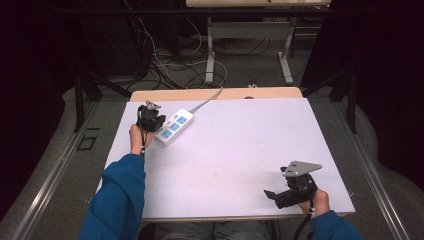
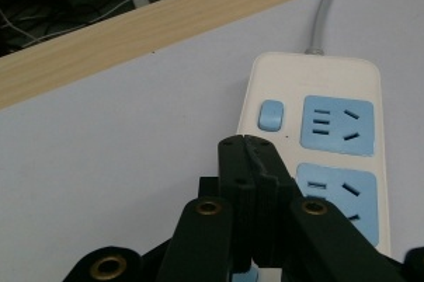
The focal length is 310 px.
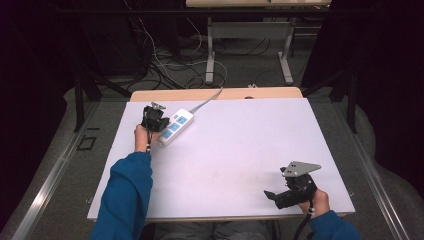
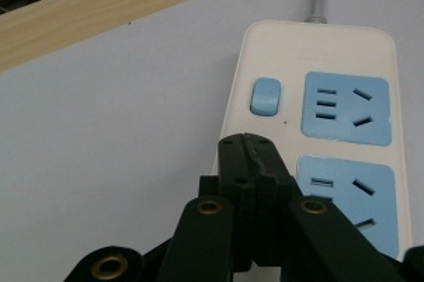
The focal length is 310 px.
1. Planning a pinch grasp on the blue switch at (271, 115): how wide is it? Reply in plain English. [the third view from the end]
0.012 m
